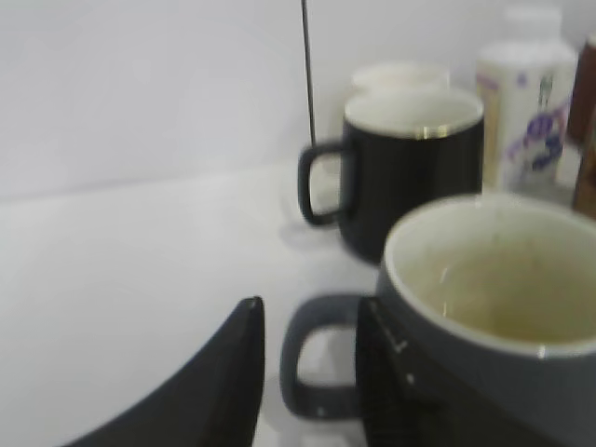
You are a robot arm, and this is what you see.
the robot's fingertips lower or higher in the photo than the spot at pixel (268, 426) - Higher.
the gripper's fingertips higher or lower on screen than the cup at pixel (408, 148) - Lower.
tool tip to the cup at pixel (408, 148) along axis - 14.0 centimeters.
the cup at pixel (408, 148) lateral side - Right.
